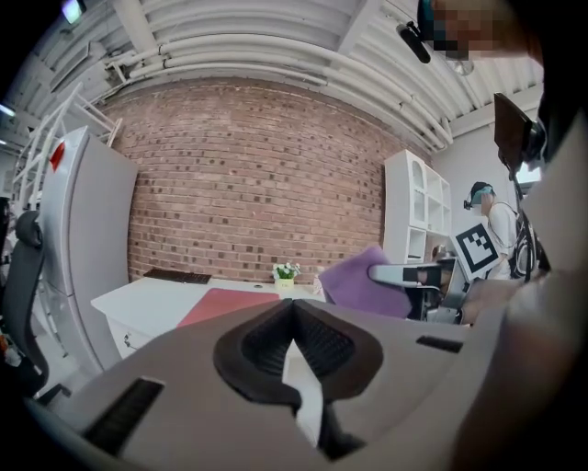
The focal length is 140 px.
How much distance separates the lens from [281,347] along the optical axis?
0.286ft

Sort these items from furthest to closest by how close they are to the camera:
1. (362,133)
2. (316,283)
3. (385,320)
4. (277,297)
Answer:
(362,133), (316,283), (277,297), (385,320)

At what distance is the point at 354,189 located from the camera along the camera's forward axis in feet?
3.675

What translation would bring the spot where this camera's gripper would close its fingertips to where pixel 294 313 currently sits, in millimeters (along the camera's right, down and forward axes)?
(-6, 9, -11)

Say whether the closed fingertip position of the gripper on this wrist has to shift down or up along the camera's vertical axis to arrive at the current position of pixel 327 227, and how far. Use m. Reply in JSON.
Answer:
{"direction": "up", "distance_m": 0.096}

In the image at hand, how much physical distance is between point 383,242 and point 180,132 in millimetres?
2043

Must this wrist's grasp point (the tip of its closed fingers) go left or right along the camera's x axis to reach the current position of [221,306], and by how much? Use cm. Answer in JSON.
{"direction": "left", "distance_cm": 32.8}

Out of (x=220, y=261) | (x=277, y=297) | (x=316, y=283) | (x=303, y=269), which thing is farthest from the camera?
(x=303, y=269)

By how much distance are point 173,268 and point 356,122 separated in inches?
82.21

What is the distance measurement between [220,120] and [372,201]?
1.479m

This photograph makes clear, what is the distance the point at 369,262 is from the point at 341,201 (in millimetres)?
975

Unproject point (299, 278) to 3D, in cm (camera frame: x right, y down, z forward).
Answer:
(5.3, 34.3, 102.0)

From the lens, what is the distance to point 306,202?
1022 mm

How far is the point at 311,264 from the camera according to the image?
104.2cm

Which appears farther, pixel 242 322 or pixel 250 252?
pixel 250 252

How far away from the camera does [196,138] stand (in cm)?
81.3

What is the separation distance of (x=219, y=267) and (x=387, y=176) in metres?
1.632

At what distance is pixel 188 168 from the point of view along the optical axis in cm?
81.6

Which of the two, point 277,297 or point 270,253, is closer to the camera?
point 277,297

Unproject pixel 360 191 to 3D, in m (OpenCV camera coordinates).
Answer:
(0.612, -0.369, 1.137)

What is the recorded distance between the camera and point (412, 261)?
90.6 centimetres

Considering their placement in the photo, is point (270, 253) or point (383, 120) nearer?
point (270, 253)

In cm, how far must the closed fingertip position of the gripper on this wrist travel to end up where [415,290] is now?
19.0

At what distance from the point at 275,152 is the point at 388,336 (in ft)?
3.732

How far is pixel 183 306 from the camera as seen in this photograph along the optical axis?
1.545ft

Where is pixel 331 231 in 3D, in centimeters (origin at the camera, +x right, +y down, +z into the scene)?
(31.1, -1.4, 107.3)

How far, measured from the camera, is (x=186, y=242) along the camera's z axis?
0.831 meters
